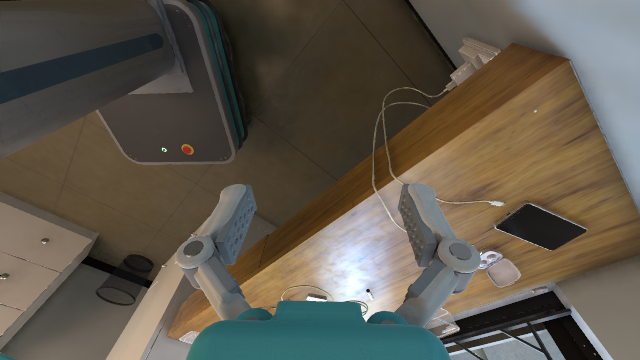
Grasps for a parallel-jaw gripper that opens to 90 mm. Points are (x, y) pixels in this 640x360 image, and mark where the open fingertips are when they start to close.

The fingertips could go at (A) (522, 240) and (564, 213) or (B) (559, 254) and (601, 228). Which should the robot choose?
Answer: A

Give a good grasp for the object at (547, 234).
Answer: [[521, 240], [563, 213]]

